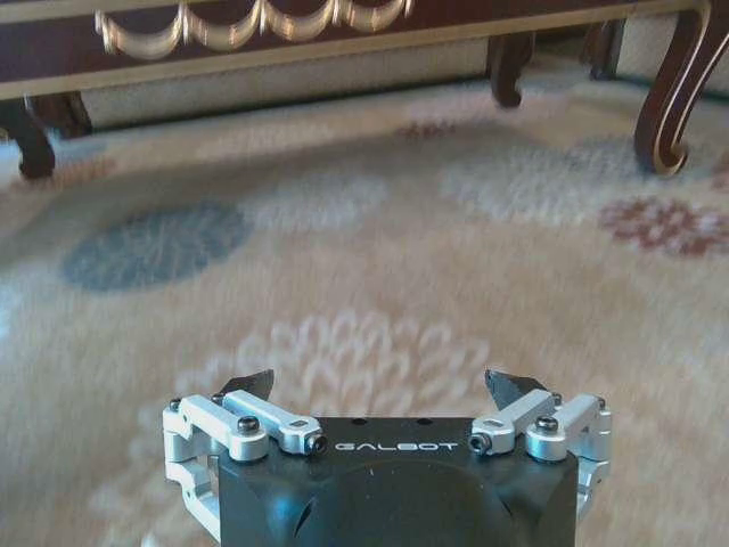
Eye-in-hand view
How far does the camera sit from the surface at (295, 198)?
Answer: 1019 mm
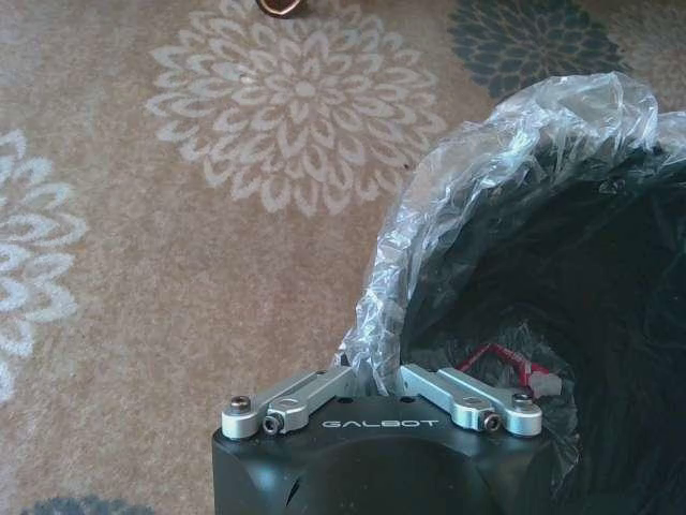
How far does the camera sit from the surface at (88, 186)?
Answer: 536 mm
